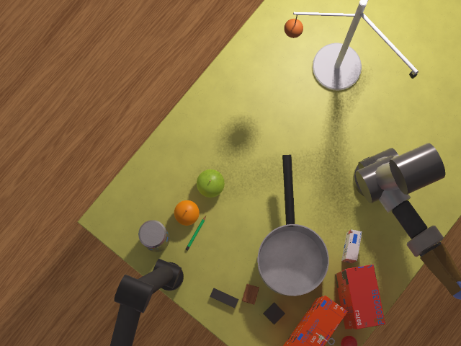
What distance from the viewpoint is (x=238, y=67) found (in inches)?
85.93

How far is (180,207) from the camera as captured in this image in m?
2.06

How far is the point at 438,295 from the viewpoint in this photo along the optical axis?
9.333ft

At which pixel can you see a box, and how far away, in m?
[360, 297], 1.881 m

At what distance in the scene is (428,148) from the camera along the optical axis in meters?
1.71

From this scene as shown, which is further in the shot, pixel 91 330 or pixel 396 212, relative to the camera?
pixel 91 330

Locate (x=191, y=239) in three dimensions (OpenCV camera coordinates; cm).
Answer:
(-9.8, 16.6, 209.6)

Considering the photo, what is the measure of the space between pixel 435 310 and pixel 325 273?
0.99 metres

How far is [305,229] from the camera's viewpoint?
2.03 metres

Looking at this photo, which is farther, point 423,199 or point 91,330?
point 91,330

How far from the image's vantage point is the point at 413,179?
1.69 meters

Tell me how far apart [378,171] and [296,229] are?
0.33 meters

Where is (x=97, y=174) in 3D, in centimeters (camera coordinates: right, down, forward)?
(-46.1, 0.6, 291.8)

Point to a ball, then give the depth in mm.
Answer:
[293,29], 1854 mm

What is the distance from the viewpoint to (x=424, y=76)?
7.148 ft

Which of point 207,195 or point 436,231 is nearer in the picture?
point 436,231

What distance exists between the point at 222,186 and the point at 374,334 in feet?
3.39

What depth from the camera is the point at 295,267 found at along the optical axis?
6.844ft

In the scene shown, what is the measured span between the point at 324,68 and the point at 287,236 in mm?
444
